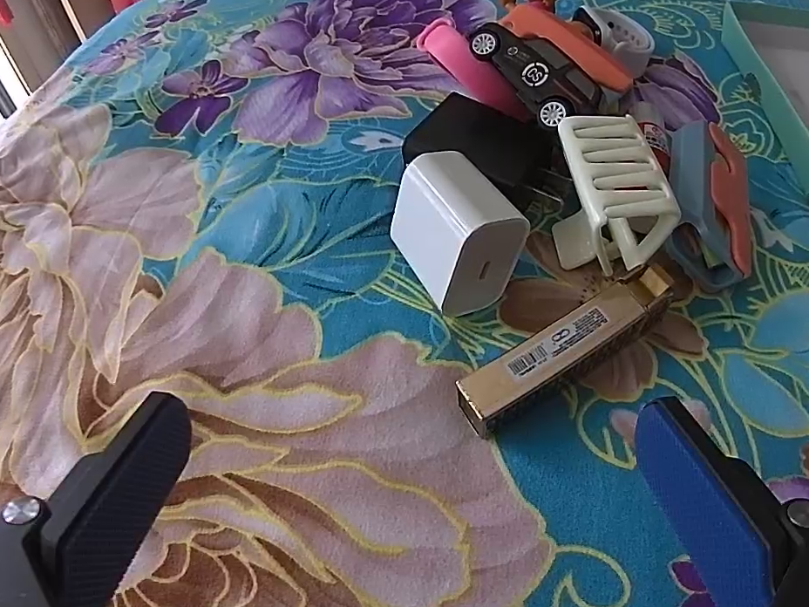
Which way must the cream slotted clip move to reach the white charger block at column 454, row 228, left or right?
left
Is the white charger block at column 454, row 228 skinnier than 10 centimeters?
yes
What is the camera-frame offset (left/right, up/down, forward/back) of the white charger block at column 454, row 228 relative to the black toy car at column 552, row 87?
4.0 centimeters to the left, 5.5 centimeters down, 2.6 centimeters back
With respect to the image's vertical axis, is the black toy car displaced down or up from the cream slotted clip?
up
